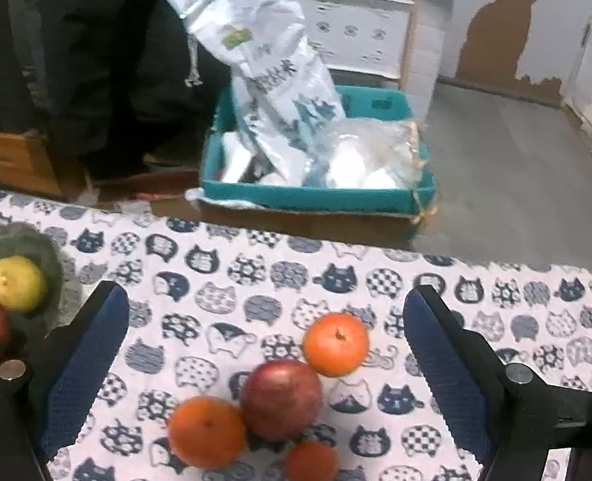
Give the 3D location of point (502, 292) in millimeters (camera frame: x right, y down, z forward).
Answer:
(247, 69, 437)

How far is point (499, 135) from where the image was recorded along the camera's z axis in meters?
1.344

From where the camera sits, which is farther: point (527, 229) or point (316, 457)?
point (527, 229)

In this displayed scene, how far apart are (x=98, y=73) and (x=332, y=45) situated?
1.433 feet

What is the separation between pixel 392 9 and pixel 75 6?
1.779ft

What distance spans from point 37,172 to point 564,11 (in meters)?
1.985

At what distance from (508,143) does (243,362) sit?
1339 mm

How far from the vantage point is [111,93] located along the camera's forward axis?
62.3 cm

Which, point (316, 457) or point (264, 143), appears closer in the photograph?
point (316, 457)

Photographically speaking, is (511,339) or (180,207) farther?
(180,207)

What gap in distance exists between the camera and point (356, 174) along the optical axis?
597mm

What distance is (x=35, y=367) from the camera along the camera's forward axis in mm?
71

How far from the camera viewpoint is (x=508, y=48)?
138.6 cm

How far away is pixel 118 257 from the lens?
433mm

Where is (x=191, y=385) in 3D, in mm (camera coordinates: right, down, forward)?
(-97, 143, 363)

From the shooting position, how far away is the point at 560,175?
1.223m

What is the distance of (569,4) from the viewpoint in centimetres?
117.1
